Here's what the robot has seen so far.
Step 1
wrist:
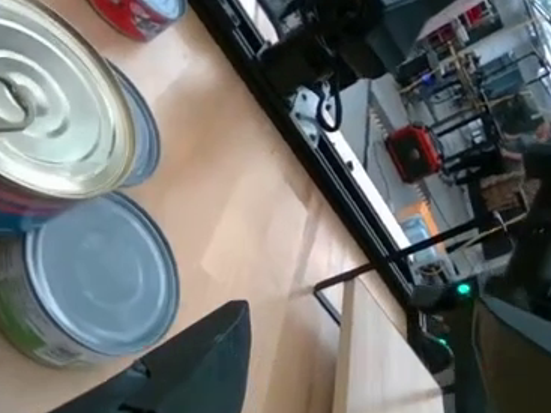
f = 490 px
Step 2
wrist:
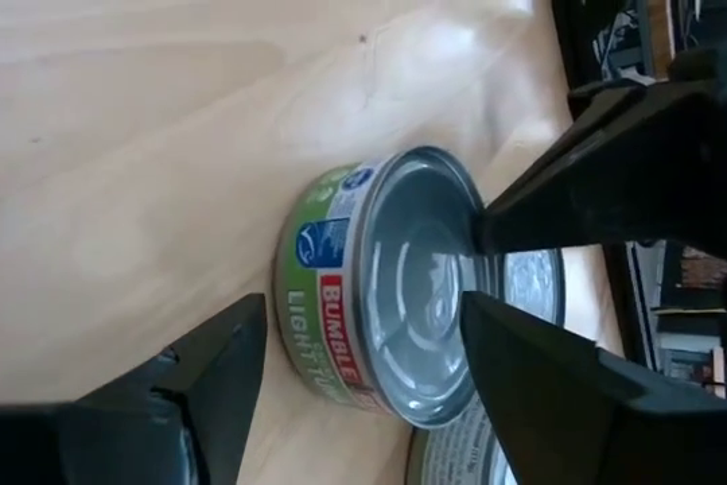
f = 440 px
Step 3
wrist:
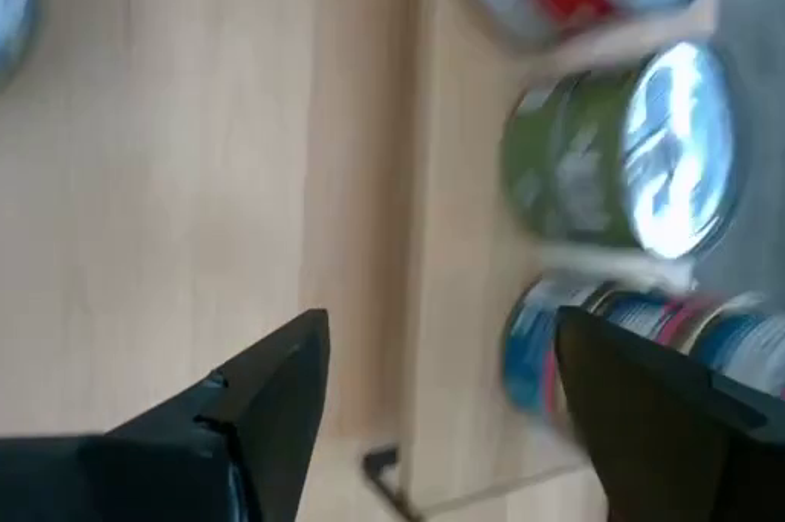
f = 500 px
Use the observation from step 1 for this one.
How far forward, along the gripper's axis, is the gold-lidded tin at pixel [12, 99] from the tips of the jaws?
approx. 7.8 cm
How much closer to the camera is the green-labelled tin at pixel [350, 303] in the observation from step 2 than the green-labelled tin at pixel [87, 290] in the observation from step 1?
10.4 cm
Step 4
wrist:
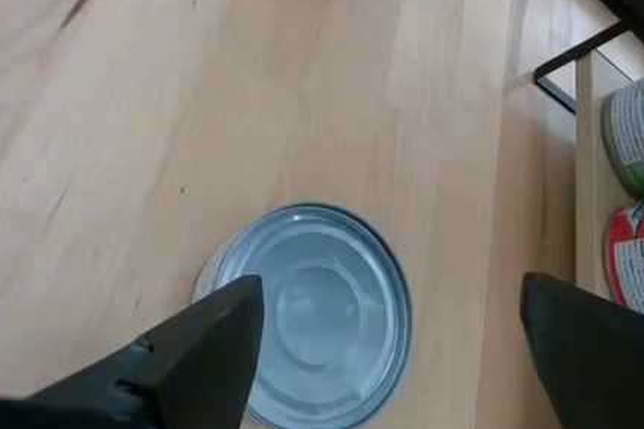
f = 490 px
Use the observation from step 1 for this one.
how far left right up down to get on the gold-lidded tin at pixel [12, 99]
left 11.3 cm, up 4.3 cm
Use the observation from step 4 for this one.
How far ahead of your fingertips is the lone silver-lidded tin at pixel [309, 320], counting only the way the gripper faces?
approx. 5.7 cm
